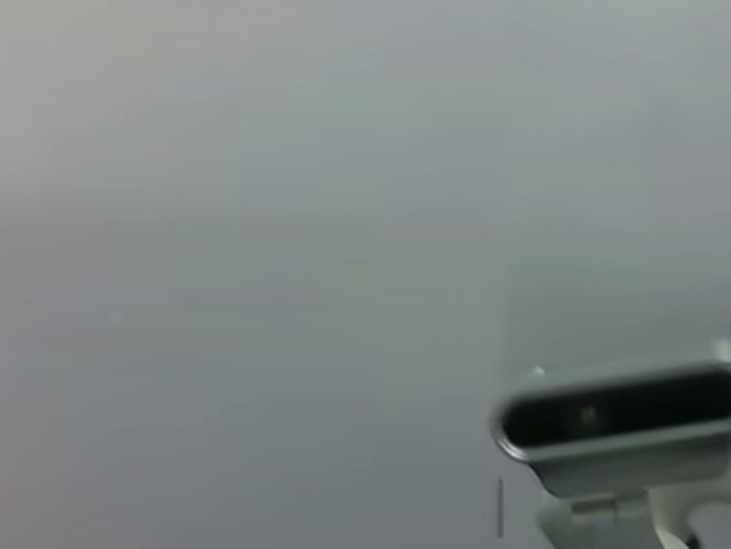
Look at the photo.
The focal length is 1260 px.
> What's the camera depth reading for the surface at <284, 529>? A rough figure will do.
35 inches
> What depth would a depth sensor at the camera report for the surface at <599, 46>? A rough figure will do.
36 inches
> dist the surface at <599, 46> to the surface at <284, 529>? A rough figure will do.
16 inches
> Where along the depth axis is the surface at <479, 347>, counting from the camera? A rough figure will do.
35 inches
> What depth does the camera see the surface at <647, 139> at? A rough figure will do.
35 inches
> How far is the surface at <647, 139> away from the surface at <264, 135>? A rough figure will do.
11 inches
